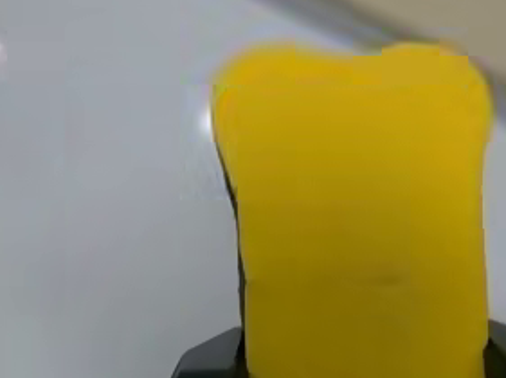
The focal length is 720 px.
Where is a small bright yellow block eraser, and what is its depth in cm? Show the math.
Location: (353, 152)
Endpoints: (243, 307), (486, 303)
Span in pixels = sqrt((486 - 243)^2 + (307 - 303)^2) = 243 px
Actual span ≈ 3.0 cm
Distance from the camera = focal length * actual span / span in pixels = 720 * 3.0 / 243 = 8.9 cm
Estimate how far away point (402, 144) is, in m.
0.092
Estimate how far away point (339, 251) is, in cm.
8.9
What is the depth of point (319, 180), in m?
0.091
